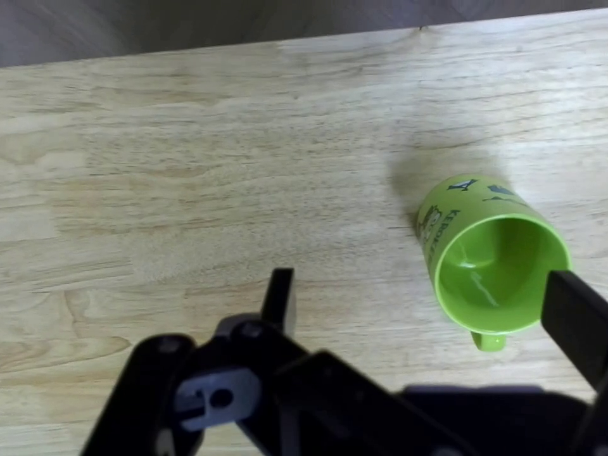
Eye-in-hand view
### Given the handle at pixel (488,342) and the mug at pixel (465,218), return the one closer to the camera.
the mug

